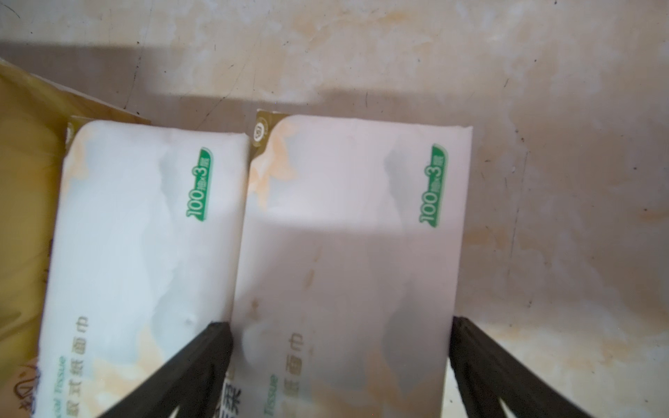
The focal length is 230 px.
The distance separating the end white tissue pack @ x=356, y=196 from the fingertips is 0.05 meters.
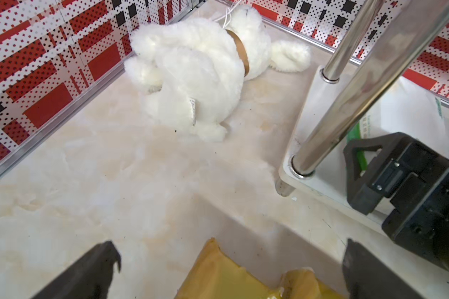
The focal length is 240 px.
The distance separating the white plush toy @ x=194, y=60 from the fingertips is 0.22 meters.
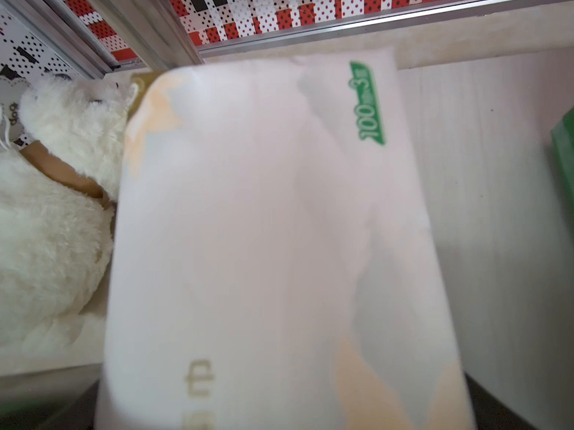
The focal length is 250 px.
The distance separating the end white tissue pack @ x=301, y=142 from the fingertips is 0.07 meters.
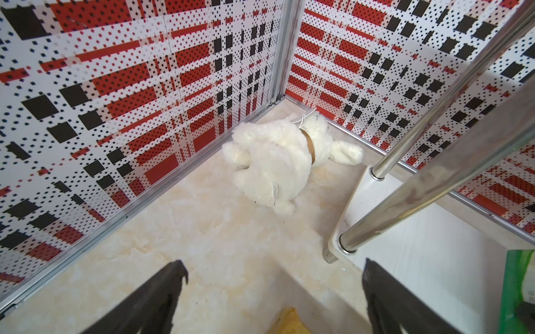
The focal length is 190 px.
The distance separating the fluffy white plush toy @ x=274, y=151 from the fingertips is 0.20 meters.
